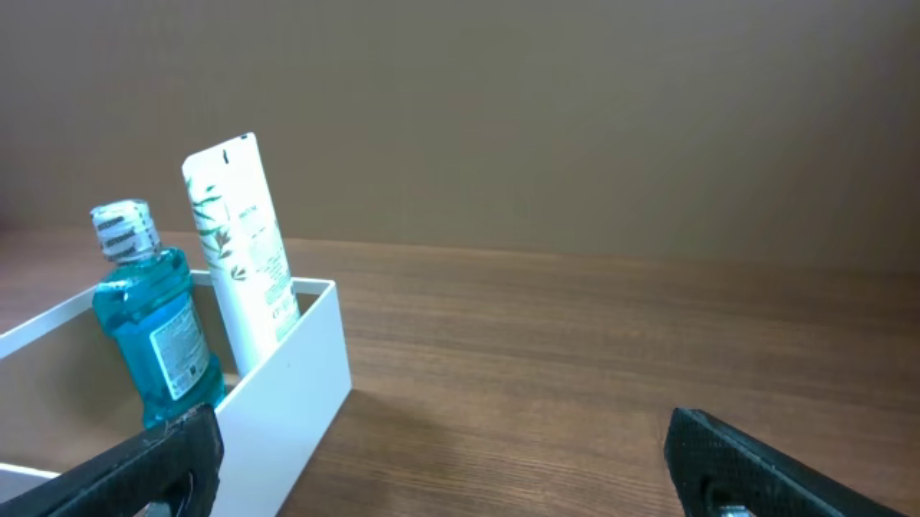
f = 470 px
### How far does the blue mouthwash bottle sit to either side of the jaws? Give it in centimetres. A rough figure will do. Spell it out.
left twenty centimetres

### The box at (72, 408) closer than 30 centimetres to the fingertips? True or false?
false

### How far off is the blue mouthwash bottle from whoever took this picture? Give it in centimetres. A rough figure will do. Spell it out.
twenty-nine centimetres

